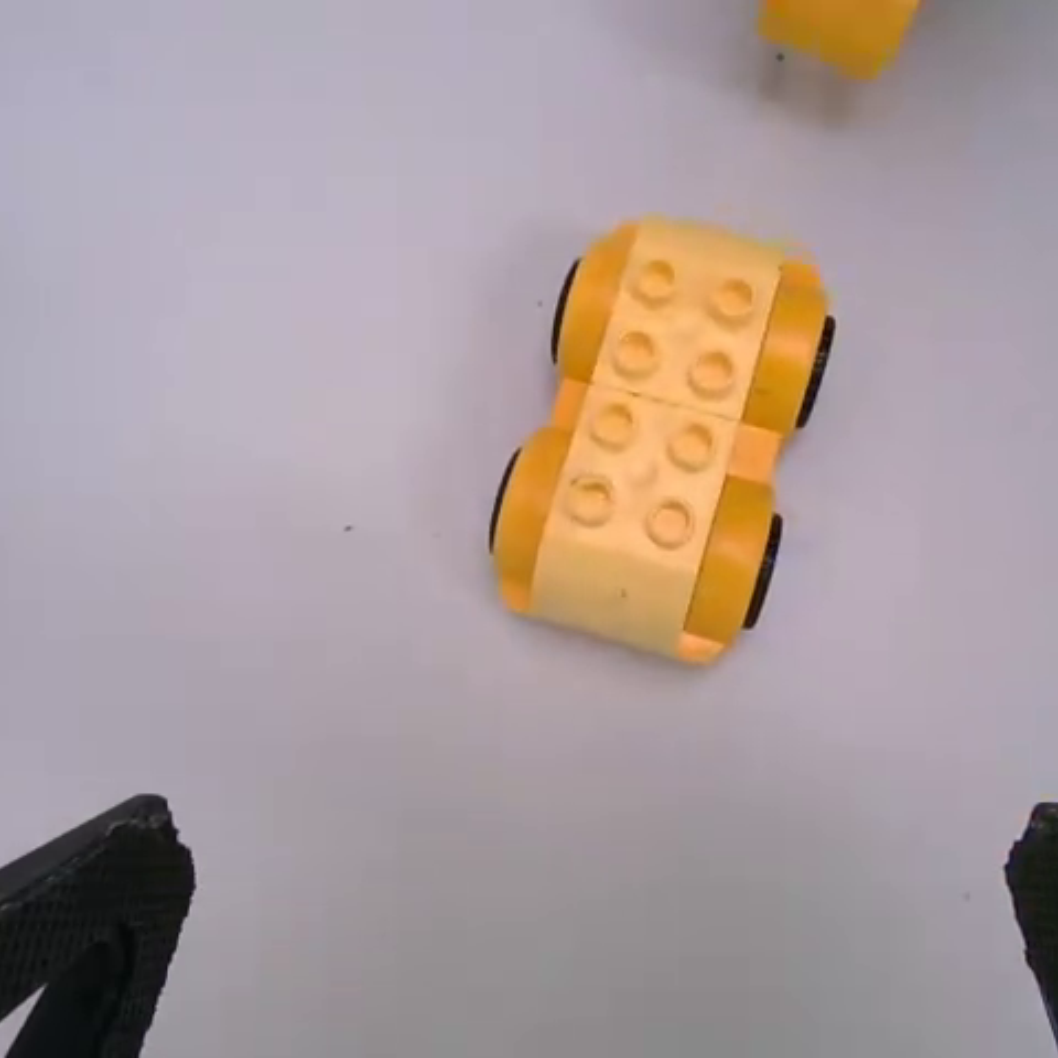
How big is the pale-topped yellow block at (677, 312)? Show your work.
True span ≈ 3.1 cm
Opposite edges: (617, 295), (763, 337)
Span in the image = √((763 - 617)² + (337 - 295)²) = 152 px
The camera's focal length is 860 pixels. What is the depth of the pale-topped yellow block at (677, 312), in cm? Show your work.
Depth = focal length × true span / span in the image = 860 × 3.1 / 152 = 17.5 cm
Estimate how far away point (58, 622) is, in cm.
21.6
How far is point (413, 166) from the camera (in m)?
0.233
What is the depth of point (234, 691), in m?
0.210
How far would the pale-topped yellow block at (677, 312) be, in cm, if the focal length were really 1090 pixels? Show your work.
Depth = focal length × true span / span in the image = 1090 × 3.1 / 152 = 22.2 cm
